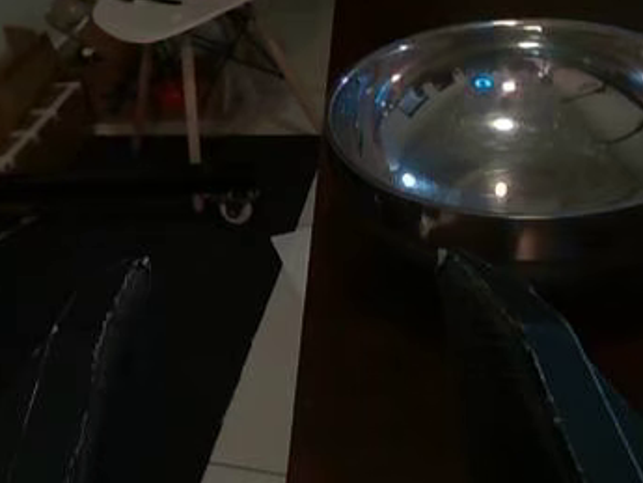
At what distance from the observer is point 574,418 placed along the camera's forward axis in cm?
7.9

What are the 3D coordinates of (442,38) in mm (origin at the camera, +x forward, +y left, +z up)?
(414, -64, 110)

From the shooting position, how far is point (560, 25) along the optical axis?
1.341ft

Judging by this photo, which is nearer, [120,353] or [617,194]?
[120,353]

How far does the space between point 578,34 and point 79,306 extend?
1.209ft

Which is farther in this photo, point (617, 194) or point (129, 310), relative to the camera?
point (617, 194)

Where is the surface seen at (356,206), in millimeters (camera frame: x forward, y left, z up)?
(346, -15, 16)

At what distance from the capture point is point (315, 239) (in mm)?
410

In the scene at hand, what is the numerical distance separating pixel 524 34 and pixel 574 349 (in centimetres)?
35.7

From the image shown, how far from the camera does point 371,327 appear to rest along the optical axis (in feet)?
1.153

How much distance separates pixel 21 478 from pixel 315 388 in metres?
0.262

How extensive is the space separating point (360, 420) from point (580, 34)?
0.232 meters

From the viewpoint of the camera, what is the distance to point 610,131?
0.387 meters

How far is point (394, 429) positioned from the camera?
0.997ft

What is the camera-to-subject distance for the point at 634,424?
7.9 cm

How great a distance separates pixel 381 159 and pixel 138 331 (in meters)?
0.300

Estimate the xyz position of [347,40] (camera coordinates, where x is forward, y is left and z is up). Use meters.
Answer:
(0.610, -0.020, 0.162)

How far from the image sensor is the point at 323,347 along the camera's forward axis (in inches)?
13.60

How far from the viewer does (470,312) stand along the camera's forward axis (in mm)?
100
